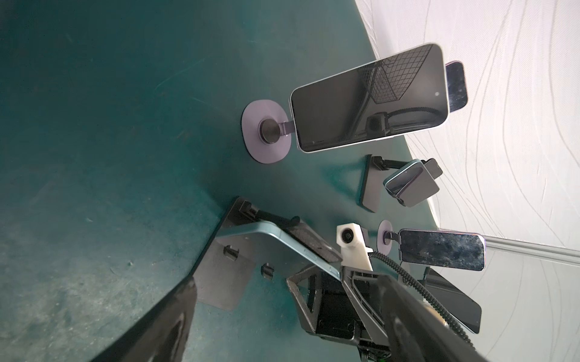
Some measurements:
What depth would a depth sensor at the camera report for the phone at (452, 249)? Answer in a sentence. The photo places the phone at (452, 249) at a depth of 413 millimeters.
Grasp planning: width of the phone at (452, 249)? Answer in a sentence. The phone at (452, 249) is roughly 70 millimeters across.
